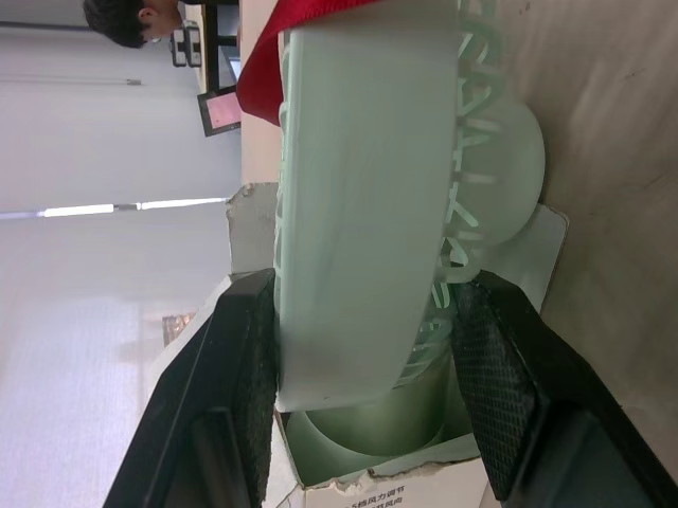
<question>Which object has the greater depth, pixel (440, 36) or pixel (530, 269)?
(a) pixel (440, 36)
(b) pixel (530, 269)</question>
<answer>(b)</answer>
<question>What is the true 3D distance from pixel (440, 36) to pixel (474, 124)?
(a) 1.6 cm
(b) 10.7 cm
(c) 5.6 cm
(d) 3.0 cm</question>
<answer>(a)</answer>
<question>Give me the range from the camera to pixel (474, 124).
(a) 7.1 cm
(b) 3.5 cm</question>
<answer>(a)</answer>
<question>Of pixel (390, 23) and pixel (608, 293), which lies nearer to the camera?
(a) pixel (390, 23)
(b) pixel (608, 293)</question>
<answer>(a)</answer>
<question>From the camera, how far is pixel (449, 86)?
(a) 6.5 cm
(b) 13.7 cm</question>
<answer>(a)</answer>
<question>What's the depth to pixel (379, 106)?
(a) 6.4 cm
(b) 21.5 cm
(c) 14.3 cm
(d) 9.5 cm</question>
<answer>(a)</answer>
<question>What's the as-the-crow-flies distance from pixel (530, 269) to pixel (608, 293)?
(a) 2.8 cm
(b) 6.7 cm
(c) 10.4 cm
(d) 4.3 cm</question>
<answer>(a)</answer>
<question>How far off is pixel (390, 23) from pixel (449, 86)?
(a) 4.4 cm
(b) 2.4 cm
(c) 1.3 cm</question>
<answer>(c)</answer>
